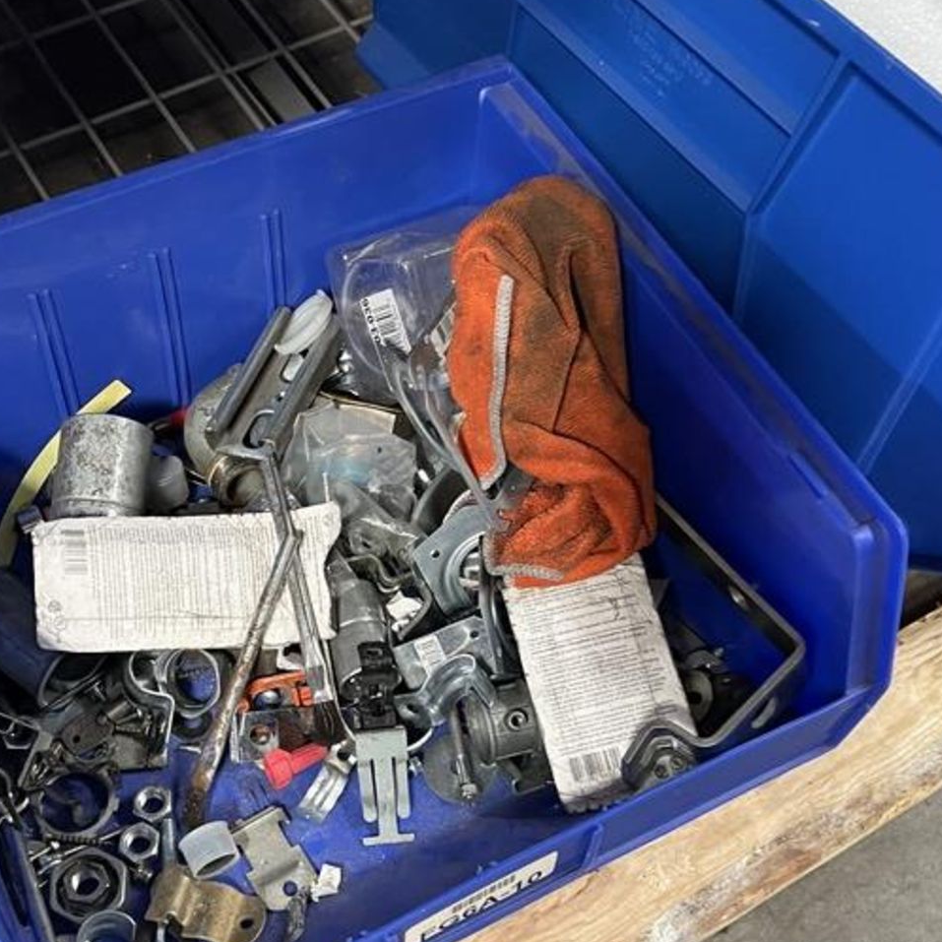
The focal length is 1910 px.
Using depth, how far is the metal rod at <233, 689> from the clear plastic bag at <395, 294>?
~197 mm
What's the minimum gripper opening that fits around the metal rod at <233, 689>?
~7 mm
